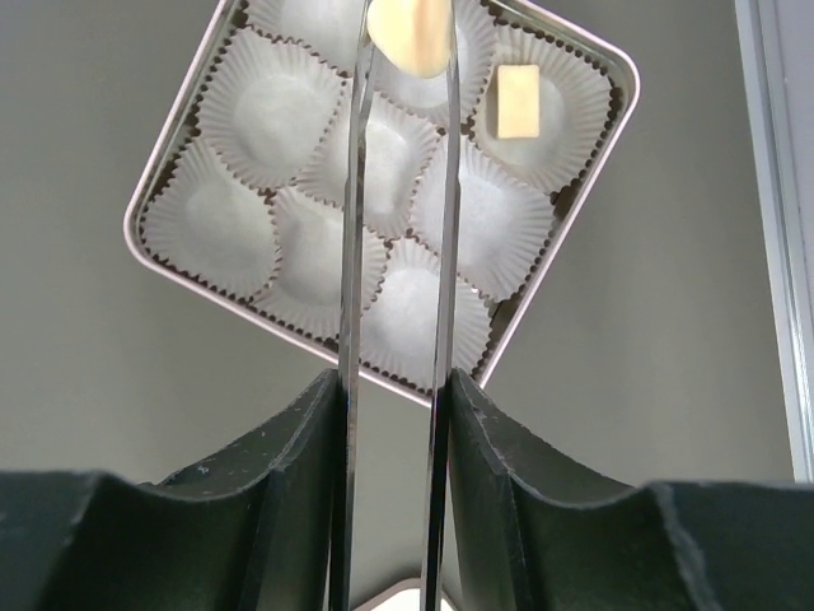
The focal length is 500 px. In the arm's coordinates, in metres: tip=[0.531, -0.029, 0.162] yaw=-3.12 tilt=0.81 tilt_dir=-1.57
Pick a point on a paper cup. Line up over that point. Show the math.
Paper cup: at (255, 115)
Where the gripper would land: (393, 332)
Gap right in the picture ≈ -0.069 m
Gap up in the picture ≈ 0.110 m
Picture right, in the arm's axes = (cos(yaw), sin(yaw)) = (cos(-3.12), sin(-3.12)) = (-1.000, -0.022)
Picture up, in the arm's axes = (-sin(yaw), cos(yaw)) = (0.022, -1.000)
Move = gap right × picture right + gap up × picture up = -0.069 × (-1.000, -0.022) + 0.110 × (0.022, -1.000) = (0.071, -0.108) m
Target = tip + move = (0.531, -0.029) + (0.071, -0.108) = (0.602, -0.137) m
Distance to move = √(0.071² + (-0.108)²) = 0.129 m
Lined up before the move (within 0.02 m)? 0.129 ≥ 0.02, so no
